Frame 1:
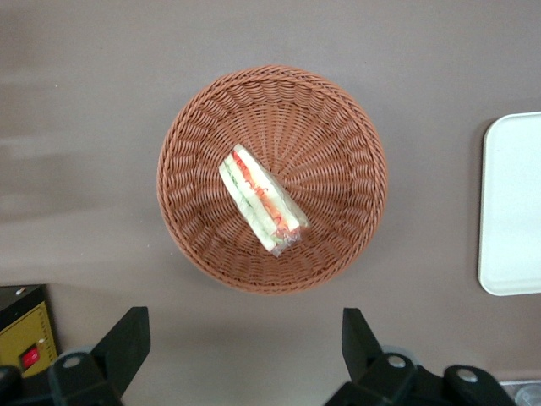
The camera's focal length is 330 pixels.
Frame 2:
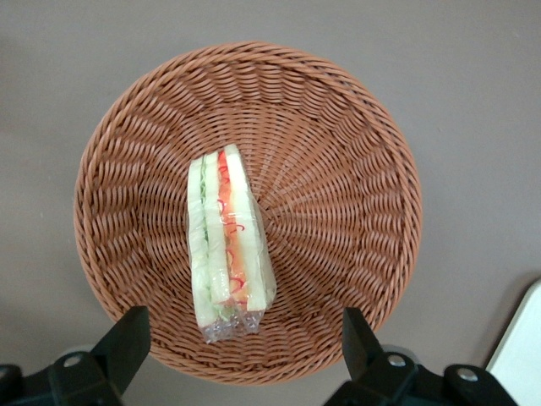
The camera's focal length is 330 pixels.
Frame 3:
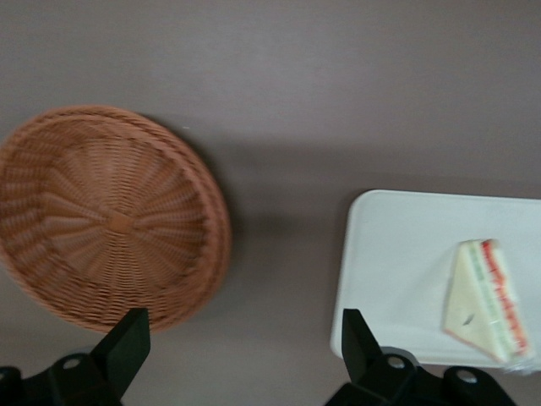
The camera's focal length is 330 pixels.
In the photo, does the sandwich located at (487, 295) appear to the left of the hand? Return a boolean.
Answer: False
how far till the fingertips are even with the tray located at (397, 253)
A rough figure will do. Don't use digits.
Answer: Eleven inches
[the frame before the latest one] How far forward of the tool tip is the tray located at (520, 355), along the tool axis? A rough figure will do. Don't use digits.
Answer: Seven inches
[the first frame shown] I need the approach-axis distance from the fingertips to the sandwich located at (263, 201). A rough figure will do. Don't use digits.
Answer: Nine inches
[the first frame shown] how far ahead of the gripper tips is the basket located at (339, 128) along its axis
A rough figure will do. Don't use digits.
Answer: Eleven inches
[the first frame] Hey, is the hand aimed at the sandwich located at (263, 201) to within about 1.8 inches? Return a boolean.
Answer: True
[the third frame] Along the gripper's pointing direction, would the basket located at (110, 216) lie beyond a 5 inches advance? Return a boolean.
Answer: True
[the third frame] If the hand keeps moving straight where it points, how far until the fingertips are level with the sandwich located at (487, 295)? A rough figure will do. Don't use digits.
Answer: Nine inches
